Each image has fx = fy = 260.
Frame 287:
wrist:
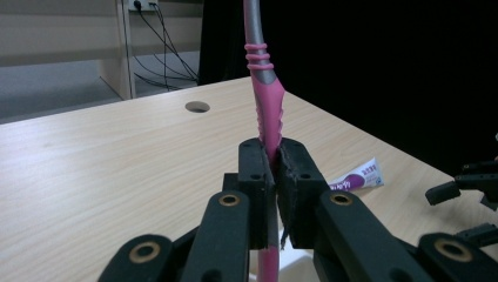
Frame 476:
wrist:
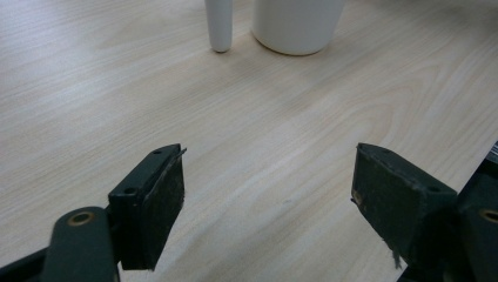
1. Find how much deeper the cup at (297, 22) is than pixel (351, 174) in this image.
It's 3.7cm farther away.
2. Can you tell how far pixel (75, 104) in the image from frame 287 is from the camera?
Somewhere near 152.7cm.
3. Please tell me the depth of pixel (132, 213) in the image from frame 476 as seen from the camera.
Depth: 6.3cm.
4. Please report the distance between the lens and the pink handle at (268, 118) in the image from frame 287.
Estimated at 9.1cm.
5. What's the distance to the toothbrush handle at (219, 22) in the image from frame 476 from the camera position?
Approximately 17.9cm.
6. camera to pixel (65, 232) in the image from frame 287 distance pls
Somewhere near 25.4cm.
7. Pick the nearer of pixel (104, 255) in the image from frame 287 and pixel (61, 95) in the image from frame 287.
Should be pixel (104, 255) in the image from frame 287.
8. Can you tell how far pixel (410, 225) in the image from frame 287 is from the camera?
Roughly 34.2cm.
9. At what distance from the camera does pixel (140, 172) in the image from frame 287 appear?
I'd estimate 34.0cm.
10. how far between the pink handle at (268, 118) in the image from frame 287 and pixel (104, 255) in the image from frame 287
About 23.8cm, straight-line.
